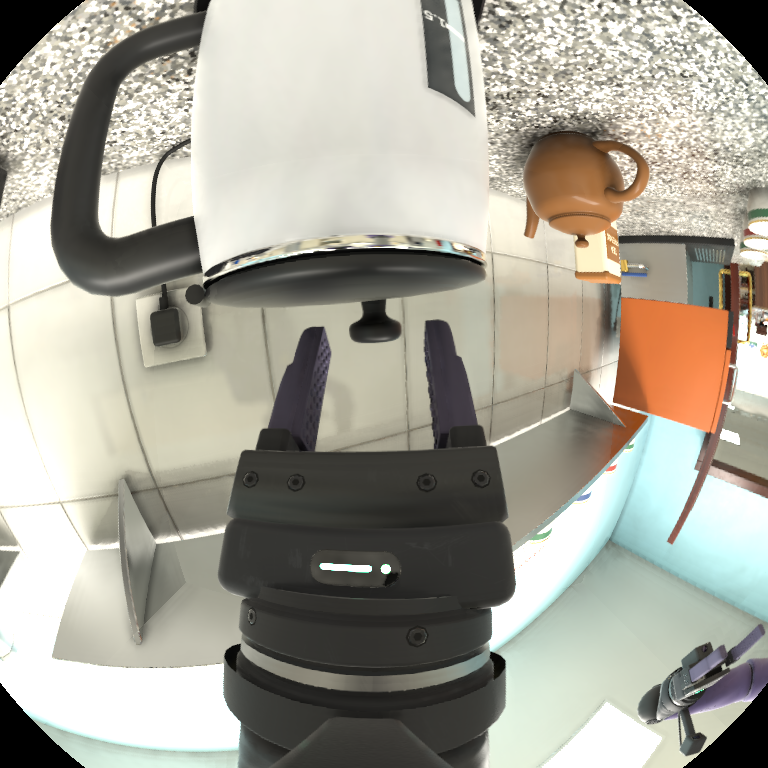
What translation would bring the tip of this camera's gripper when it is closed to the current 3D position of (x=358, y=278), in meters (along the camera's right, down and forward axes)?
(-0.003, -0.006, -0.058)

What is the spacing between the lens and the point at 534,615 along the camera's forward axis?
4.529 ft

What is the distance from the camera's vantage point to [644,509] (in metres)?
1.647

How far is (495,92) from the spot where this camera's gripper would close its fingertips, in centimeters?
29.4

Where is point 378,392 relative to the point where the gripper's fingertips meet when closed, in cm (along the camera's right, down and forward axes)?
(-0.5, 3.4, 31.2)

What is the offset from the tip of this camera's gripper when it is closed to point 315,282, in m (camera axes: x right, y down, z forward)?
(-0.014, -0.005, -0.059)

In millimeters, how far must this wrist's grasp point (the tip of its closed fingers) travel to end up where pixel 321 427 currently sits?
306

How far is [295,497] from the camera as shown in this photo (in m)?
0.064

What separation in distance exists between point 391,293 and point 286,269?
39 millimetres

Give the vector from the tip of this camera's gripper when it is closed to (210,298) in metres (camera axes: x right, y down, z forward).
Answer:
(-0.055, -0.008, -0.044)

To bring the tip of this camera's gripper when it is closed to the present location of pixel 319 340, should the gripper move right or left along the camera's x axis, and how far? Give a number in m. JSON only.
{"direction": "left", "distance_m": 0.023}

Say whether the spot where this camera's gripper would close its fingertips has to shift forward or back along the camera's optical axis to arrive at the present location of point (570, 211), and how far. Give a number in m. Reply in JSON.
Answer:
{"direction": "forward", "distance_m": 0.121}

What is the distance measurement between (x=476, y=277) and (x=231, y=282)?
7.6 centimetres

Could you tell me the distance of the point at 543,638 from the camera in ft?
4.150

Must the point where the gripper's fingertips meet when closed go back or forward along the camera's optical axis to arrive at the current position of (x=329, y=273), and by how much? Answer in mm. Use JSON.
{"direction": "back", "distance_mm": 62}

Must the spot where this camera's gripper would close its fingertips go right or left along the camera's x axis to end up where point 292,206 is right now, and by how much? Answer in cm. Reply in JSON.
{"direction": "left", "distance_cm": 1.8}

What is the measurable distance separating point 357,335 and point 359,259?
2.36 inches

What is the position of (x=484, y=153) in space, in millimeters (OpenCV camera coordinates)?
(35, -81, 76)

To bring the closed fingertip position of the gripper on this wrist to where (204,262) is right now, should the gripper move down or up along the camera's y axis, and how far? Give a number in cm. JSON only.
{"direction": "up", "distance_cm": 2.0}

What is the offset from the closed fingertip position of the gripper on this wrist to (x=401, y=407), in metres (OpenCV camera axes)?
(0.032, 0.058, 0.337)
